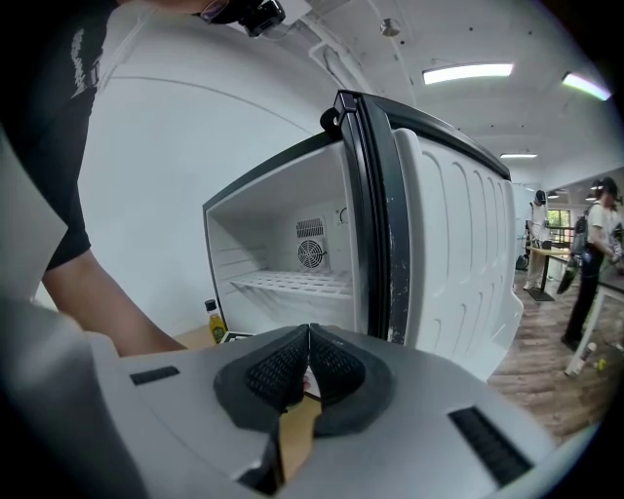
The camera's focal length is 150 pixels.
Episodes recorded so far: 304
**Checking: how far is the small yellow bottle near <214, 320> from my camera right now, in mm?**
373mm

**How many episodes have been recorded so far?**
So far, 304 episodes have been recorded.

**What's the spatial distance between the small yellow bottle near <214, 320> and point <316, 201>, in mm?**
449mm

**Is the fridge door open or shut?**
Wide open

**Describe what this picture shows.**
A gripper with dark textured fingers is in front of a small appliance with a white interior, with someone's arm on the left and people in a bright room on the right.

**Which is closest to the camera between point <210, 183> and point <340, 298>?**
point <340, 298>

